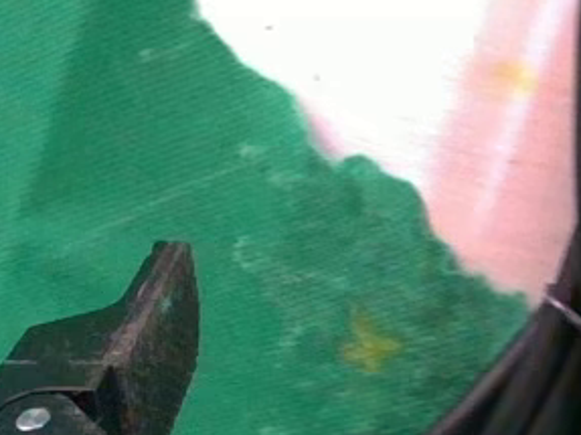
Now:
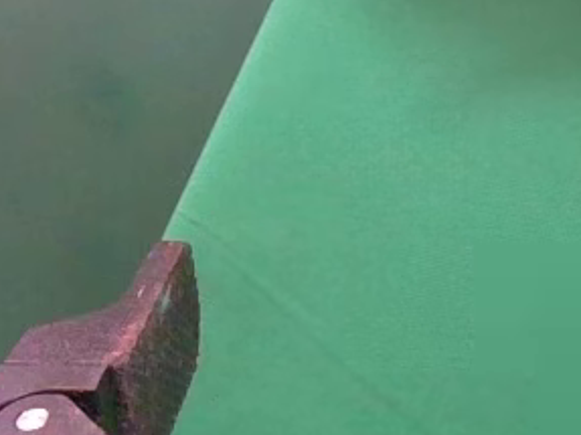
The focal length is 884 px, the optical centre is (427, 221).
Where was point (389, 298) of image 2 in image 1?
out of view
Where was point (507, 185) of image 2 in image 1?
out of view
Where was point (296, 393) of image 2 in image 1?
out of view
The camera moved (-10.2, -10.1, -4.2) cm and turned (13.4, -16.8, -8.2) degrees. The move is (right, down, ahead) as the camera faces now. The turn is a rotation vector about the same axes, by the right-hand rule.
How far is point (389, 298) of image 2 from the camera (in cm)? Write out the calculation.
Same point in image 1: out of view, so can't triangulate
Depth ≈ 30.8 cm
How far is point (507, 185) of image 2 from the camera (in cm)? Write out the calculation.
Same point in image 1: out of view, so can't triangulate
Depth ≈ 28.5 cm
